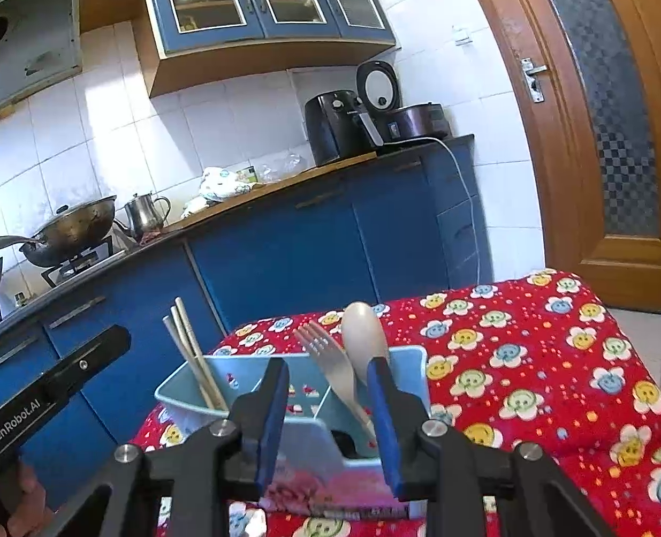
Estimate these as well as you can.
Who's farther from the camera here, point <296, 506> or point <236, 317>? point <236, 317>
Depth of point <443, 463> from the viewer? 6.0 centimeters
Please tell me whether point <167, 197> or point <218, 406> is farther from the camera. point <167, 197>
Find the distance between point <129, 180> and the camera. 98.8 centimeters
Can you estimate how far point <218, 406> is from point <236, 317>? 51.8 centimeters
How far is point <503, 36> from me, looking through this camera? 91.7 centimeters
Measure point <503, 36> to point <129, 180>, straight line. 152.0 centimeters
